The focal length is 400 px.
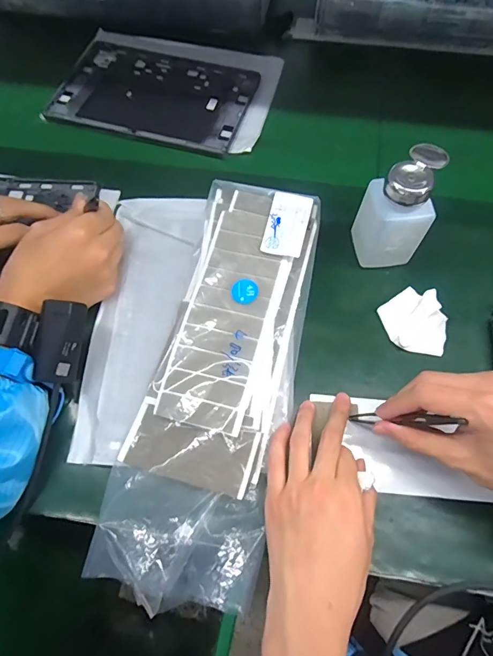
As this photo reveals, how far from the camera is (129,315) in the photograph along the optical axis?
0.402m

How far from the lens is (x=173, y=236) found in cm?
43.7

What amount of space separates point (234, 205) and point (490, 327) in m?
0.286

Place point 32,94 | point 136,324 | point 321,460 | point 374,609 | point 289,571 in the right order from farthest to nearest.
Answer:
point 32,94 > point 374,609 > point 136,324 > point 321,460 > point 289,571

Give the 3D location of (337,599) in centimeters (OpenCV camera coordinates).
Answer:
(6.0, 17.8, 26.5)

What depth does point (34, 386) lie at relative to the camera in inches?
13.51

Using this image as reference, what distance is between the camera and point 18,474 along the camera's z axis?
0.332 metres

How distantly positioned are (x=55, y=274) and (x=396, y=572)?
1.231 ft

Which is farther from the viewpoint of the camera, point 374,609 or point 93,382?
point 374,609

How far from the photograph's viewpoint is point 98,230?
1.223 ft

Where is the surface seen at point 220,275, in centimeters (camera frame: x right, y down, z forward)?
(-2.5, -5.1, 39.6)

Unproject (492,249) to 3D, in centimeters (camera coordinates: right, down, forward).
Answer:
(26.9, -8.6, 44.2)

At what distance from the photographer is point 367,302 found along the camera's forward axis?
0.412 meters

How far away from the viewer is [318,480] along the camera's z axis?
303mm

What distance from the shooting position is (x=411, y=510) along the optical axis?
339 mm

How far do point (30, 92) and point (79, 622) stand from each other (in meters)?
0.859

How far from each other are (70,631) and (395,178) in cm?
85.4

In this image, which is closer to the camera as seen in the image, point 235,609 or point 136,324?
point 235,609

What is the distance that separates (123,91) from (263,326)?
0.418 meters

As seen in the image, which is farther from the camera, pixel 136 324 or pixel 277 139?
pixel 277 139

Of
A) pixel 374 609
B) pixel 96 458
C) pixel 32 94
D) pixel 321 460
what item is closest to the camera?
pixel 321 460

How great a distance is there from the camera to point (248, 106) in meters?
0.547

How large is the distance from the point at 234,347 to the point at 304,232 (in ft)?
0.458
